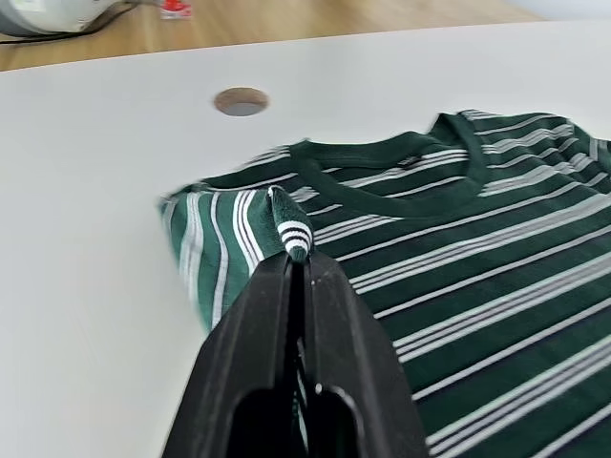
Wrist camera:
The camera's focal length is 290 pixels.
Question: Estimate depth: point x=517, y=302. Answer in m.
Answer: Somewhere near 0.158 meters.

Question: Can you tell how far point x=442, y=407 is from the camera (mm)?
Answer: The depth is 125 millimeters.

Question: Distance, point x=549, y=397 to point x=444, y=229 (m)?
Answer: They're about 0.099 meters apart.

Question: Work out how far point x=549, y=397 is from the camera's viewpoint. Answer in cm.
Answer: 13.0 centimeters or so.

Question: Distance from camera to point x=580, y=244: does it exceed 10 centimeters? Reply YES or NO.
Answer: YES.

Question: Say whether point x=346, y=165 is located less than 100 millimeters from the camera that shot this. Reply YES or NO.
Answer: NO.

